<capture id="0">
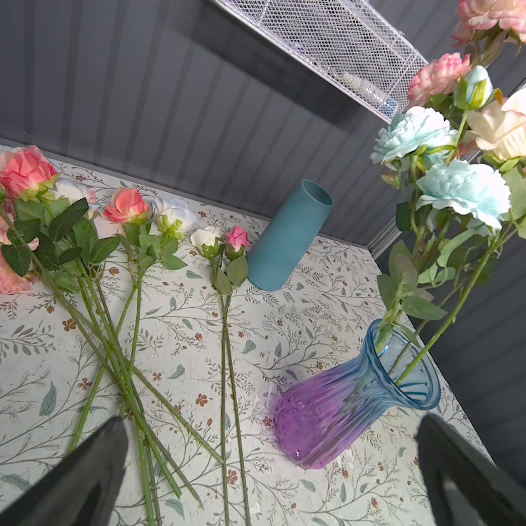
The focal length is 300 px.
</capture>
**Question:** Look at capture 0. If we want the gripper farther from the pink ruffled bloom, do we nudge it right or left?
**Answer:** left

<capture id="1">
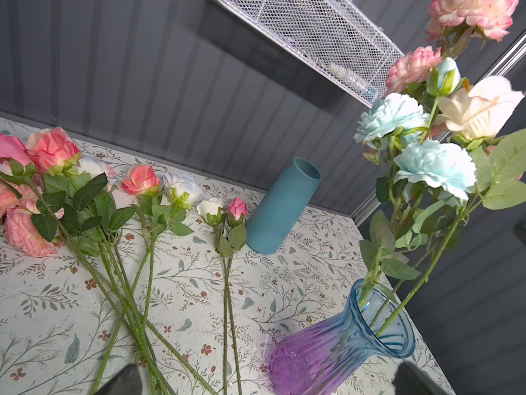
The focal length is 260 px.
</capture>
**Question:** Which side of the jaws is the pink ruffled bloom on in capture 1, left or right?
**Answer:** right

